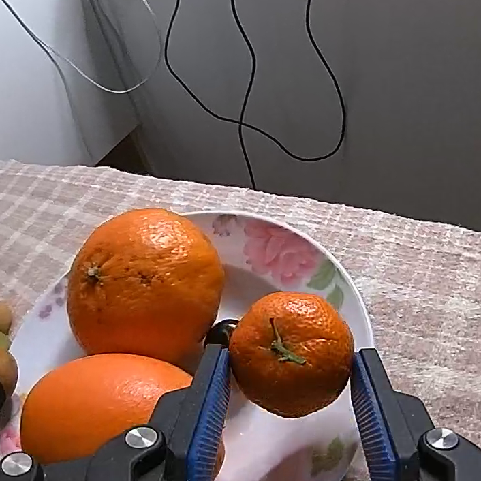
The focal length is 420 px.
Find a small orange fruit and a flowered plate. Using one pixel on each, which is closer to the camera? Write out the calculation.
Small orange fruit: at (292, 349), depth ≈ 11.0 cm
Flowered plate: at (281, 469), depth ≈ 13.5 cm
Comparison: 11.0 < 13.5
Closer: small orange fruit
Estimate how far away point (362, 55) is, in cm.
44.8
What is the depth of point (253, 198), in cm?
28.2
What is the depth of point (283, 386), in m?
0.109
